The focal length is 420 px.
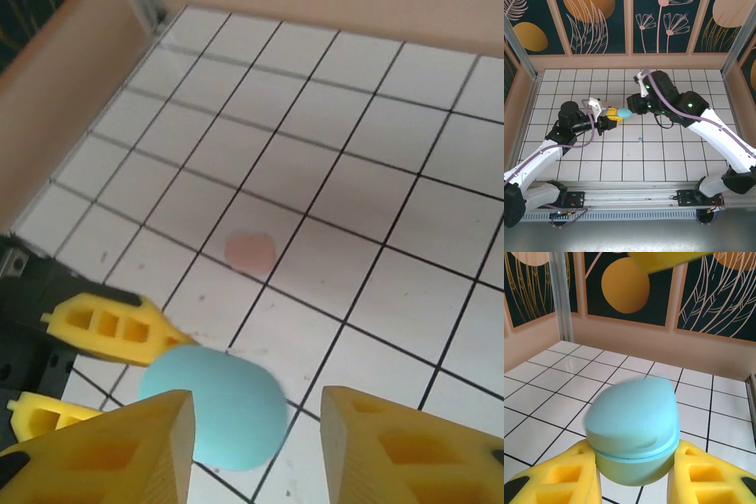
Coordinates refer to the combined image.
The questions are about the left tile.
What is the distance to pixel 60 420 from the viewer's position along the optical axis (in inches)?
6.16

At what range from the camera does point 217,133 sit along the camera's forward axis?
60.1 cm

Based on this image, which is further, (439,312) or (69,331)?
(439,312)

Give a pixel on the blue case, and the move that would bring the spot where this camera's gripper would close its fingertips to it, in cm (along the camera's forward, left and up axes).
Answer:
(216, 404), offset (5.9, 1.4, -2.1)

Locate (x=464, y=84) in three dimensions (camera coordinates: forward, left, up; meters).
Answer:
(0.527, -0.271, 0.213)

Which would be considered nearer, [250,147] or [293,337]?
[293,337]

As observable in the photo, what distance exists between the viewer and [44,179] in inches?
25.86

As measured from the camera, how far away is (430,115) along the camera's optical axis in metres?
0.521

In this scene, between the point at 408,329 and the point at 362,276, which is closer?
the point at 408,329

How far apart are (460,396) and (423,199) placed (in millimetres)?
215

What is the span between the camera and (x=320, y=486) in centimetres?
38.5

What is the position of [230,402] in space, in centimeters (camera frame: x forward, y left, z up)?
(15.3, 0.8, -5.6)

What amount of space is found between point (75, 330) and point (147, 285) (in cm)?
36.2

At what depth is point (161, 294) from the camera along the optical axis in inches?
20.25

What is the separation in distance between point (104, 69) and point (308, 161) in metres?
0.451

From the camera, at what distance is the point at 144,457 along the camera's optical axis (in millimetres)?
62

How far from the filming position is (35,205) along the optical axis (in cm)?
63.8

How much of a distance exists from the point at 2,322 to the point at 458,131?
0.516 metres
